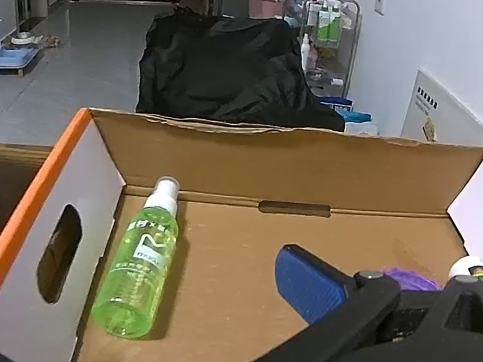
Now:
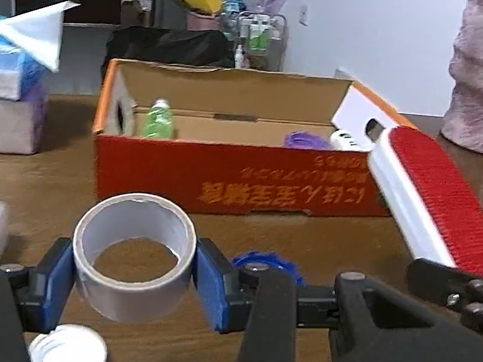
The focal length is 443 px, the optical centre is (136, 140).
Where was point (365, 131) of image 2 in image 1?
out of view
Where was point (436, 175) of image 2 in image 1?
out of view
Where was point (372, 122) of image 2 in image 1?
out of view
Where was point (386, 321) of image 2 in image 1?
on the gripper
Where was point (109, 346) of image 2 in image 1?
out of view
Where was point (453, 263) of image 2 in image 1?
out of view
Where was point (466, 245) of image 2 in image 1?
out of view
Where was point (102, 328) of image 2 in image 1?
out of view
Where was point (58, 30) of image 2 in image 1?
out of view
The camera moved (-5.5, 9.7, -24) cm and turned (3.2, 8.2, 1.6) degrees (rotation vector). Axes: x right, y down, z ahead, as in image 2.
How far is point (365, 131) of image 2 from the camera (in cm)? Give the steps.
Match in image 1: out of view, so can't triangulate
Depth by eye ≈ 49.5 cm
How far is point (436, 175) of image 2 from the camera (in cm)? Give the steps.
Match in image 1: out of view, so can't triangulate
Depth by eye ≈ 20.6 cm
